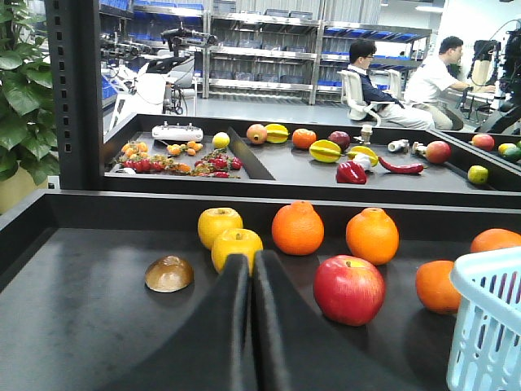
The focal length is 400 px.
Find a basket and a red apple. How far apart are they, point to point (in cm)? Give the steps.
Basket: pixel (485, 352), depth ~ 39.7 cm
Red apple: pixel (348, 285), depth ~ 53.5 cm
Difference in the image plane ~ 10.4 cm
Depth difference = 53.5 - 39.7 = 13.8 cm
Distance = sqrt(difference in the image plane**2 + depth difference**2) = sqrt(10.4**2 + 13.8**2) = 17.3 cm
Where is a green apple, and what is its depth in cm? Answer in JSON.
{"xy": [478, 174], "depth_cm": 123.3}
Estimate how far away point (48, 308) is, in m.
0.533
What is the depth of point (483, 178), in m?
1.228
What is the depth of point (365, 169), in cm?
125.0
